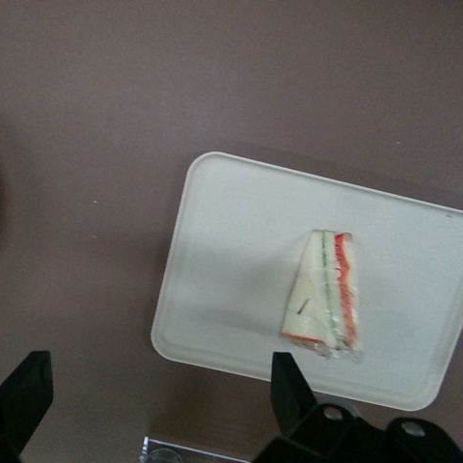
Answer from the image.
**Where would you grab the sandwich, its right or left side, to pull it in toward the middle of the image?
[A] right
[B] left**
B

**Is the sandwich closest to the left or right edge of the photo?
[A] right
[B] left**
A

